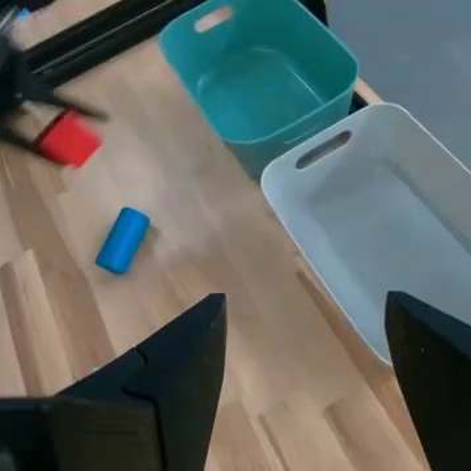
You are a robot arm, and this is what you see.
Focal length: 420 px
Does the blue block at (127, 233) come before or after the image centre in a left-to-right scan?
Before.

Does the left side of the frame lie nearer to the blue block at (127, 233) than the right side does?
Yes.

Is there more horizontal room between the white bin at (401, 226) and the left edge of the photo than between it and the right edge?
Yes.

